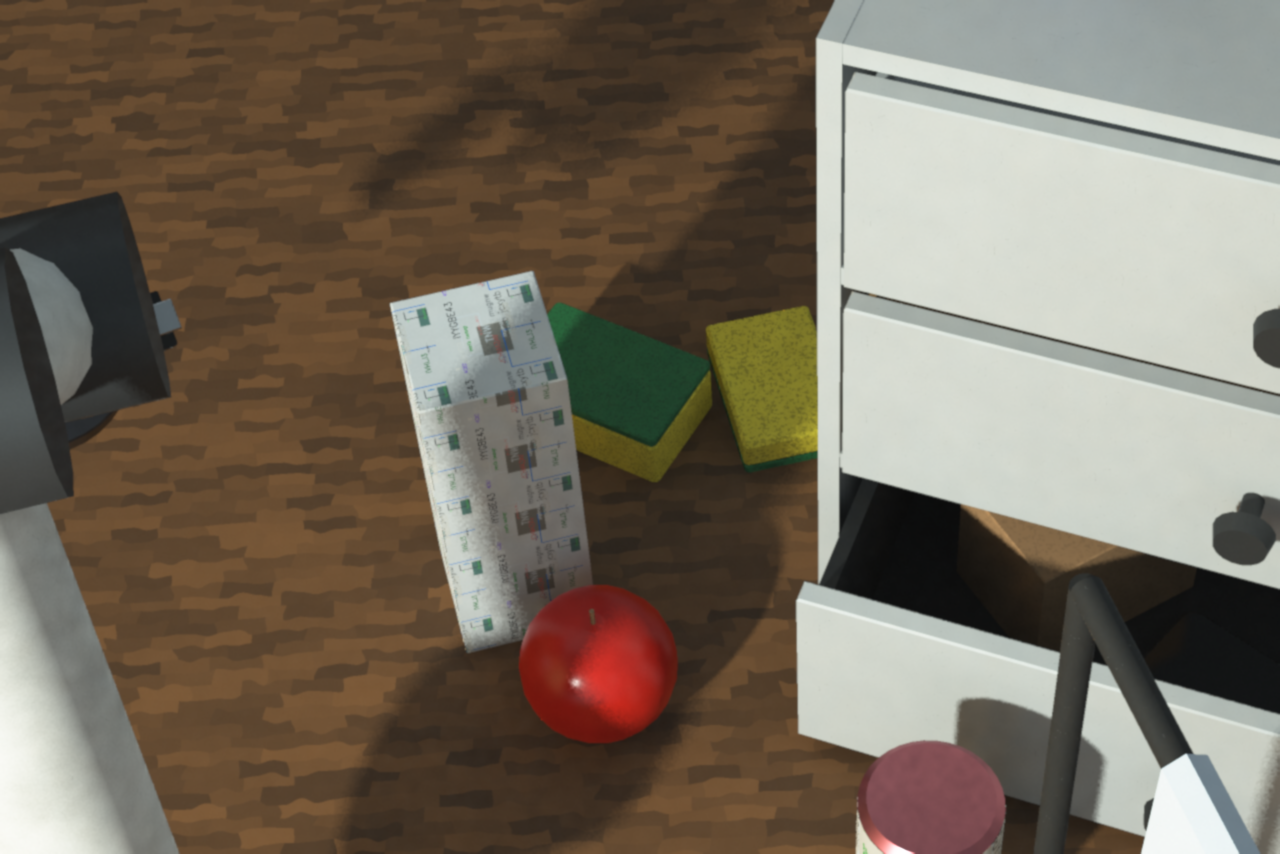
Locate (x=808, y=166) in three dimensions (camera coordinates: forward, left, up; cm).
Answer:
(153.2, -10.4, 16.1)

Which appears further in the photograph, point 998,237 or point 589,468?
point 589,468

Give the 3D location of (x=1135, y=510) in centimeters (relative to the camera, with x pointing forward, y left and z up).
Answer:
(113.7, -22.7, -3.8)

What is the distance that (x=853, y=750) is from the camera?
4.164 feet

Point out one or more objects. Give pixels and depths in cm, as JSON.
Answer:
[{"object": "box", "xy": [495, 451], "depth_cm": 119.8}]

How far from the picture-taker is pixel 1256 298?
1005 millimetres

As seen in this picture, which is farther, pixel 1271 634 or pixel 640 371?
pixel 640 371

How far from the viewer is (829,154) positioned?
1051 mm

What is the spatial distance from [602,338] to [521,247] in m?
0.127

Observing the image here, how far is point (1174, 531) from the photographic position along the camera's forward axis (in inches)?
44.80

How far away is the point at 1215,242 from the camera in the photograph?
38.99 inches

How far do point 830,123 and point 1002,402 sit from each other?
0.531 feet

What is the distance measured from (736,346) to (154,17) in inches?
19.80

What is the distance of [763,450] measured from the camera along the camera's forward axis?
137.2cm

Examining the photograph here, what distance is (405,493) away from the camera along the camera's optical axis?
139.0cm

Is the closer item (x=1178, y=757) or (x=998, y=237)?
(x=1178, y=757)

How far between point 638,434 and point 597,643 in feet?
0.539

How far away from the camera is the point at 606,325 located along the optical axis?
1409mm
